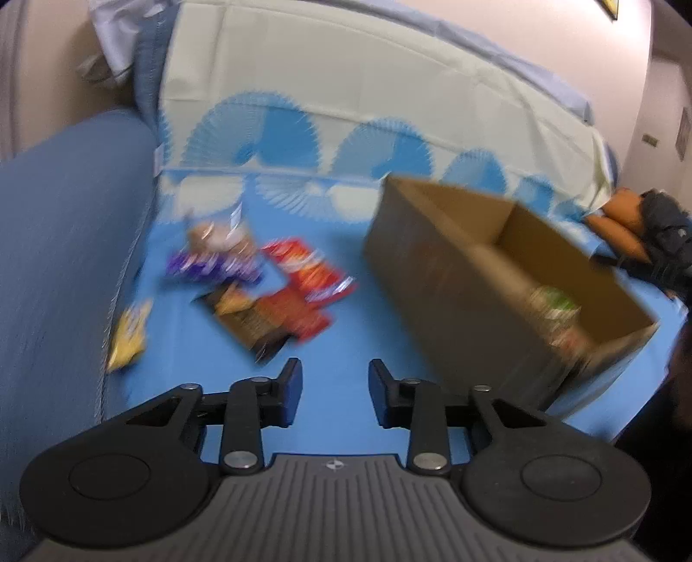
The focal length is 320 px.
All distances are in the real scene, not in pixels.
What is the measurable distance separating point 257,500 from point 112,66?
0.691 metres

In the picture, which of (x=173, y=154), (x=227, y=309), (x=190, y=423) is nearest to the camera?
(x=190, y=423)

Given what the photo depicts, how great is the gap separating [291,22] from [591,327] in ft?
2.477

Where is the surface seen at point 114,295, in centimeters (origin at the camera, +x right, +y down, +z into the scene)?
(-20.8, 0.7, 24.9)

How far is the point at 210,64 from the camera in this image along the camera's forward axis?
1.490ft

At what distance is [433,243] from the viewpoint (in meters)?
0.313

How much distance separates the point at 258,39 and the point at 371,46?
0.242 meters

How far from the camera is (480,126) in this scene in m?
0.721

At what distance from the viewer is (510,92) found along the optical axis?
27.86 inches

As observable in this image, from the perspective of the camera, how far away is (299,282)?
1.245 ft

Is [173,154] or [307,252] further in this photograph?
[173,154]

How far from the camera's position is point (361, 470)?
0.184 feet

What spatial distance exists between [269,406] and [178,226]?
440 mm

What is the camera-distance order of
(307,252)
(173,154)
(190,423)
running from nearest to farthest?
(190,423) < (307,252) < (173,154)

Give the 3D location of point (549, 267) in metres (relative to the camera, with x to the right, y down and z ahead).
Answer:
(0.346, -0.034, 0.442)

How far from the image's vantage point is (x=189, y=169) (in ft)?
1.740

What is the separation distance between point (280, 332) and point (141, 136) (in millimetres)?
389

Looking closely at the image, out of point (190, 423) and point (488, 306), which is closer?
point (190, 423)

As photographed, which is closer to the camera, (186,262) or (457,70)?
(186,262)

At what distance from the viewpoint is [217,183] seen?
21.91 inches

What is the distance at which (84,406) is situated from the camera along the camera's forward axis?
0.145 metres

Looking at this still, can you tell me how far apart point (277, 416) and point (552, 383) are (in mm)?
189

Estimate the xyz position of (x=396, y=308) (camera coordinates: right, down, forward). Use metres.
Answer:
(0.072, 0.024, 0.386)
